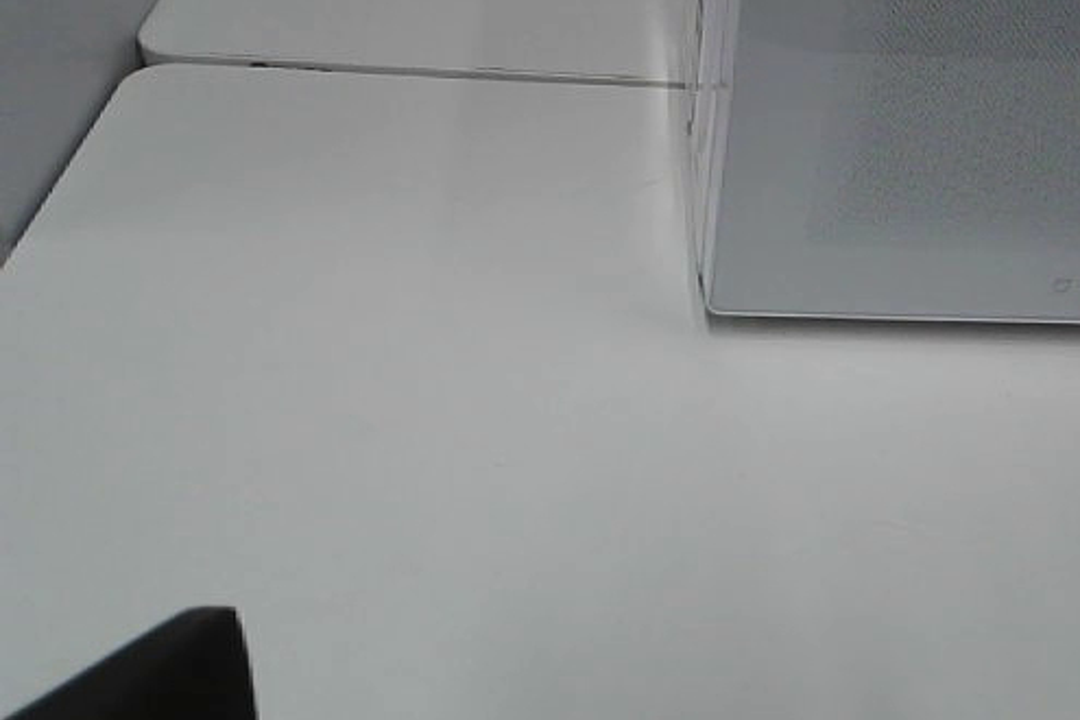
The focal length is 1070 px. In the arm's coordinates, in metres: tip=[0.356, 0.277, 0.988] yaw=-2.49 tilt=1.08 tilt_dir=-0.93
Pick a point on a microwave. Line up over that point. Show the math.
Microwave: pixel (1048, 123)
Going straight down, the gripper lands: below the image
Error right in the image ≈ 0.160 m
Error up in the image ≈ 0.338 m
Image right, in the arm's axes = (cos(yaw), sin(yaw)) = (cos(-2.49), sin(-2.49)) = (-0.795, -0.606)
Image up, in the arm's axes = (-sin(yaw), cos(yaw)) = (0.606, -0.795)
Move = error right × image right + error up × image up = 0.160 × (-0.795, -0.606) + 0.338 × (0.606, -0.795) = (0.078, -0.366) m
Goal = tip + move = (0.356, 0.277) + (0.078, -0.366) = (0.434, -0.089) m
Length of the move = √(0.078² + (-0.366)²) = 0.374 m
Lined up to begin with (within 0.02 m)? 0.374 ≥ 0.02, so no
